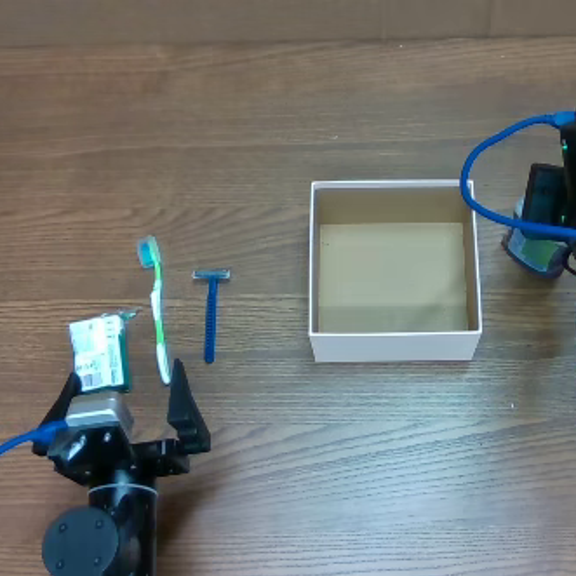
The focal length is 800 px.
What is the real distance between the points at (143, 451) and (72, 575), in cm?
13.0
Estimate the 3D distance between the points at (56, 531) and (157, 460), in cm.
12.2
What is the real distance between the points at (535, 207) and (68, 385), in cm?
46.6
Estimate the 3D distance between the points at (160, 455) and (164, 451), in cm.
0.7
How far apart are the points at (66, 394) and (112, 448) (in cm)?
7.7
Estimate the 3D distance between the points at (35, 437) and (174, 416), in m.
0.124
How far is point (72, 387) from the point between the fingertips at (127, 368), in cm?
5.2
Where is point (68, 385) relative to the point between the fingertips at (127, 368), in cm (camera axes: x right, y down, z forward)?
-4.9, 1.5, -1.7
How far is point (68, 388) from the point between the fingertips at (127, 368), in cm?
5.5
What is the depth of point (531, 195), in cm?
74.7
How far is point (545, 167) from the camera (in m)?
0.758
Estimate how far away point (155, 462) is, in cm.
70.0
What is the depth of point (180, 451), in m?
0.726
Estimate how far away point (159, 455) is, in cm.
68.4
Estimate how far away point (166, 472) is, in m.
0.730
